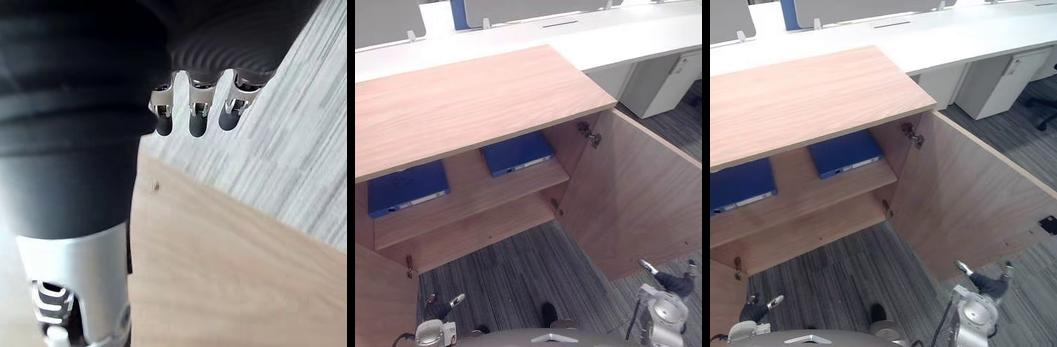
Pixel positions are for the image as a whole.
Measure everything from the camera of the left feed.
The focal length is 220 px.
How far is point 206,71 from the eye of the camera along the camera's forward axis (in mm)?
87

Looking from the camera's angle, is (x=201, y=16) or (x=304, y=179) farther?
(x=304, y=179)

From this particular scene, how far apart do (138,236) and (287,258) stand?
0.849ft

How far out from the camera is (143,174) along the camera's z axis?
0.268 metres

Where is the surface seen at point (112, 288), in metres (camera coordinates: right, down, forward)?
(-0.019, 0.036, 0.065)

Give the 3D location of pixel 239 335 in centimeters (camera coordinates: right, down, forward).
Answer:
(10.1, 25.3, 33.1)

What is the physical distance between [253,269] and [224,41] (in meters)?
0.346

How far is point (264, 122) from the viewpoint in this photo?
881mm

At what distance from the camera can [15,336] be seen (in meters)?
0.220

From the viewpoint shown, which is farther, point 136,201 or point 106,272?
point 136,201

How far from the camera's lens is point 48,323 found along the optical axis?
62mm

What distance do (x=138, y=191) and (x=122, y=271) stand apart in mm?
201

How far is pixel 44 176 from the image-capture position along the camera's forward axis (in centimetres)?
5.1

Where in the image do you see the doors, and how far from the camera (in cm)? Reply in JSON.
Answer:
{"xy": [227, 254], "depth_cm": 31.9}

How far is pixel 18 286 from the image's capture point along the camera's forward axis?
0.725 ft

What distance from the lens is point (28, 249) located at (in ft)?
0.186

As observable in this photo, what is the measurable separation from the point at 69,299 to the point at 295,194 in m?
0.833

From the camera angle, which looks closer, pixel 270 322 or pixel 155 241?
pixel 155 241
